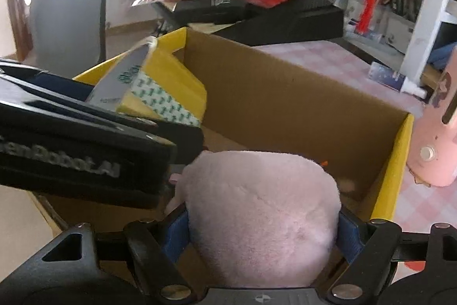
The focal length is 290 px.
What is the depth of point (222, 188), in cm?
11.4
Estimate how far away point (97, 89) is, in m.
0.169
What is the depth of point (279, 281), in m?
0.103
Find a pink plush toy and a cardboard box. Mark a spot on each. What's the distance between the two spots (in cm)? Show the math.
Pink plush toy: pixel (263, 213), depth ≈ 10.7 cm
Cardboard box: pixel (266, 102), depth ≈ 27.9 cm
Gap across the image ≈ 6.2 cm
Depth gap = 27.9 - 10.7 = 17.2 cm
Straight-line distance = √(gap across the image² + depth gap²) = √(6.2² + 17.2²) = 18.3 cm
